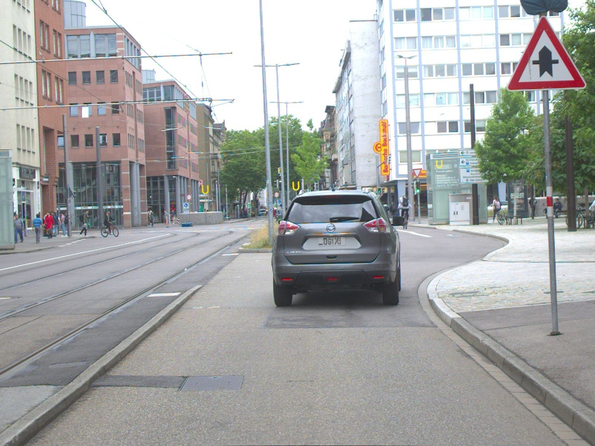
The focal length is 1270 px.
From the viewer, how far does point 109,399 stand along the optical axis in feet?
33.1

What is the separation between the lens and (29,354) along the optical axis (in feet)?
42.7

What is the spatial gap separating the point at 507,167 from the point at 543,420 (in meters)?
62.2

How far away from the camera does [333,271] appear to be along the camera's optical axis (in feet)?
56.7

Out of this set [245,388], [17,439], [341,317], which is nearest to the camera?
[17,439]

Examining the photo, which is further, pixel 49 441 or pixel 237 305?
pixel 237 305

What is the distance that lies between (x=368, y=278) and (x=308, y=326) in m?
1.76

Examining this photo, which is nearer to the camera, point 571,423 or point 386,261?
point 571,423

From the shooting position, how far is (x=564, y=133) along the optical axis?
5193 centimetres

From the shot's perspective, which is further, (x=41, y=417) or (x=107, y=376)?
(x=107, y=376)

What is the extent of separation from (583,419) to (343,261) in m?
8.93

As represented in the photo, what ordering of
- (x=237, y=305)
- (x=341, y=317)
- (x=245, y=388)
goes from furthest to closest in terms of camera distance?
(x=237, y=305) > (x=341, y=317) > (x=245, y=388)

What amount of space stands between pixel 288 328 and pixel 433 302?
170 inches

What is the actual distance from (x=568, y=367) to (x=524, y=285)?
10.2 m

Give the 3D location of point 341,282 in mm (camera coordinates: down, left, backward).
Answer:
(804, -603, -17312)

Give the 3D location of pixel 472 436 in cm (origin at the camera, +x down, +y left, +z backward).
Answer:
(139, -115, -833)

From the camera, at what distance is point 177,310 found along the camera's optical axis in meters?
17.5

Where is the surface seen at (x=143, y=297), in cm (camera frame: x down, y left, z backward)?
(121, 251, -2075)

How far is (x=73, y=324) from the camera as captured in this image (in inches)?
640

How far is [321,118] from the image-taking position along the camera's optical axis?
2754 inches

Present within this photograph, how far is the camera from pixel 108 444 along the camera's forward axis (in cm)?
815

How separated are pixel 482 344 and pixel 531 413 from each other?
4.04 meters

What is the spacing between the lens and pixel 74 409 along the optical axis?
9491 mm
